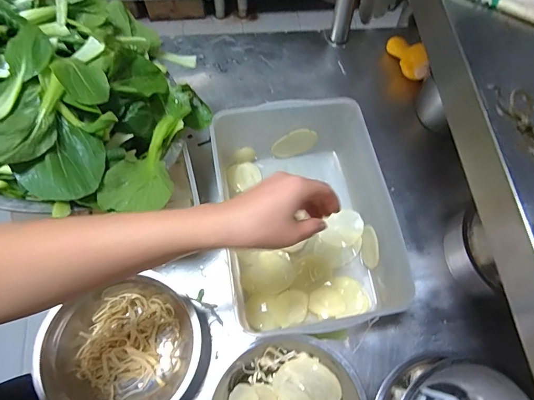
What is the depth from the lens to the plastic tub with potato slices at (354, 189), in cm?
49.7
